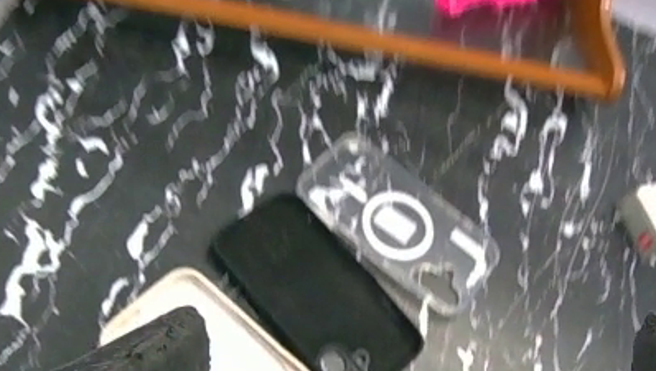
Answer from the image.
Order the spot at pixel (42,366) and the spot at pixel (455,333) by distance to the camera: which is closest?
the spot at pixel (42,366)
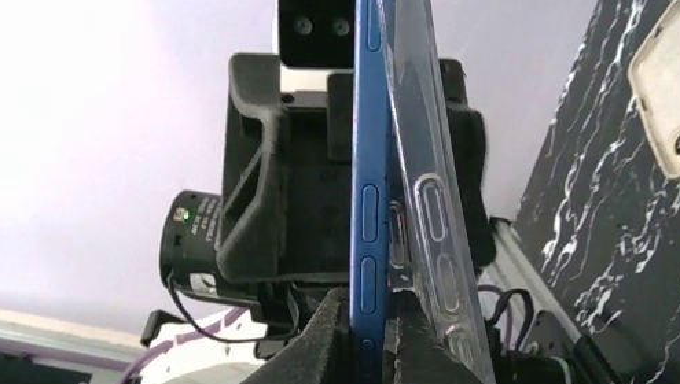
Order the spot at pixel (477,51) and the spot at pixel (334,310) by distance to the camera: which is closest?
the spot at pixel (334,310)
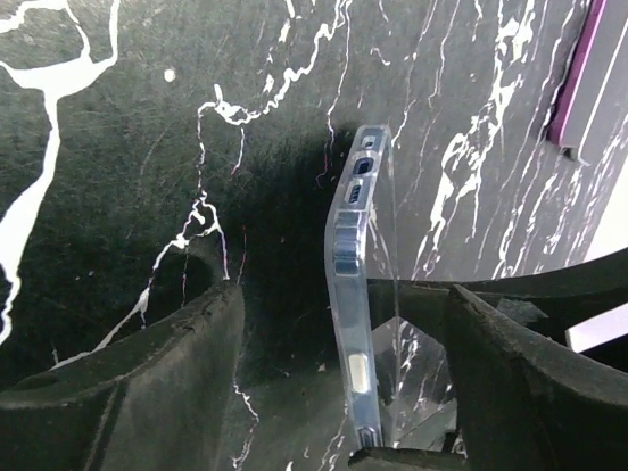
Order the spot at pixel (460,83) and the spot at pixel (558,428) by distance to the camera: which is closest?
the spot at pixel (558,428)
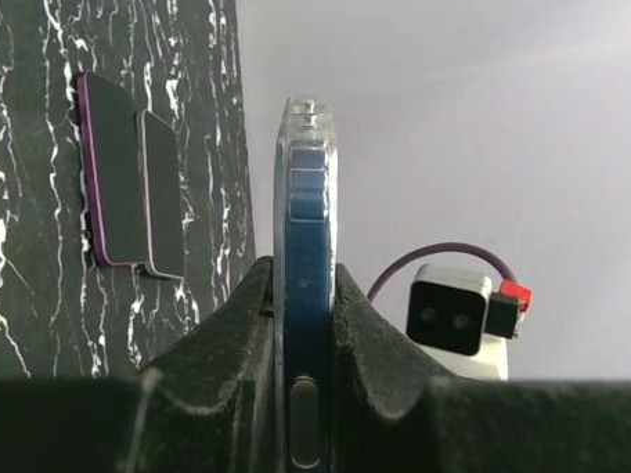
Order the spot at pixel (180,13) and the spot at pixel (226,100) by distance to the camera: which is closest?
the spot at pixel (180,13)
